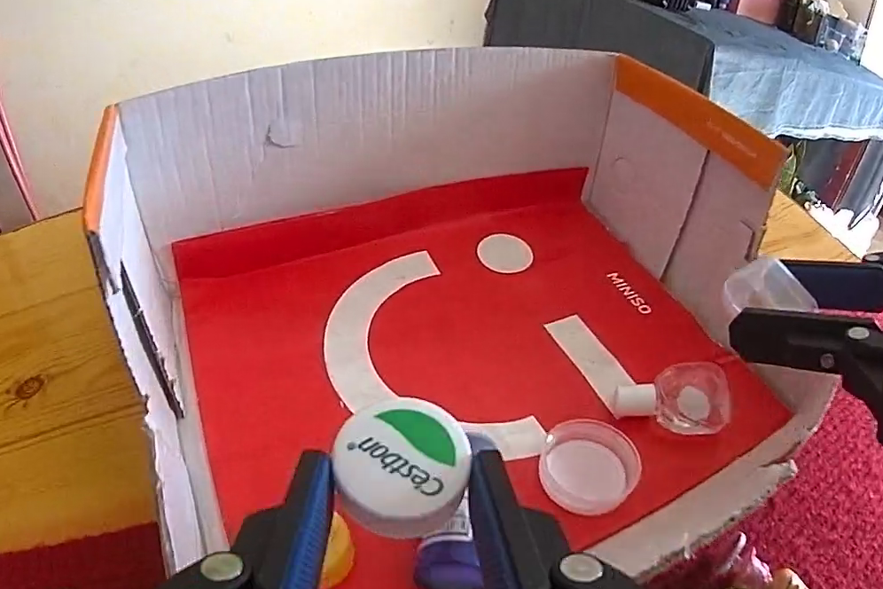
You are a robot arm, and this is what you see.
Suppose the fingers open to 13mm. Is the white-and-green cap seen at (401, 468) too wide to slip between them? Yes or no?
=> Yes.
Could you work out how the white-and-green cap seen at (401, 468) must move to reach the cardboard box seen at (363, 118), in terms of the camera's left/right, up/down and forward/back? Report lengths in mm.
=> left 19; up 136; forward 145
